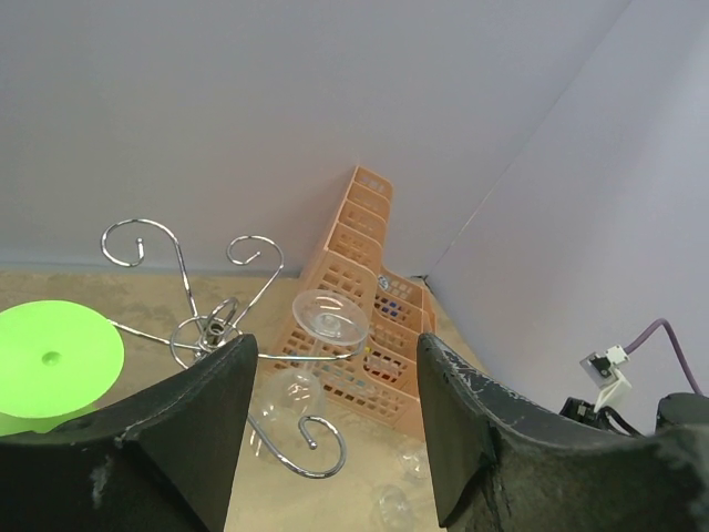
Question: How much distance lies between the spot at pixel x=265, y=244 and the spot at pixel x=209, y=334, point to point? In cm, please.
Answer: The distance is about 58.4 cm.

Question: Which sits further from the lens, the spot at pixel x=227, y=70 or the spot at pixel x=394, y=136?
Answer: I think the spot at pixel x=394, y=136.

Question: What's nearer the camera in this picture, the spot at pixel x=209, y=334 or the spot at pixel x=650, y=188?
Answer: Looks like the spot at pixel x=209, y=334.

Question: closer one? the spot at pixel x=265, y=244 / the spot at pixel x=366, y=69
Answer: That would be the spot at pixel x=366, y=69.

Question: In this picture, how far from the camera is the spot at pixel x=472, y=98? In cm, please.
Answer: Around 83.0 cm.

